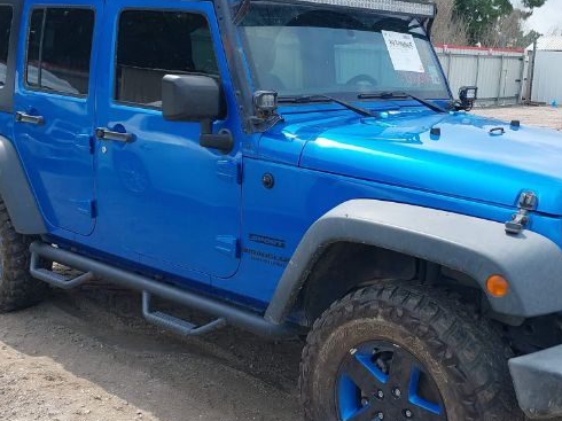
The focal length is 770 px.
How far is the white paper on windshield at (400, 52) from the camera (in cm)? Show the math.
Endpoints: (381, 31), (424, 71)
Physical size ≈ 34.2 cm
Size in pixels = √((424 − 381)² + (71 − 31)²) = 59 px
Distance from the camera = focal length × physical size / size in pixels = 770 × 34.2 / 59 = 446.3 cm
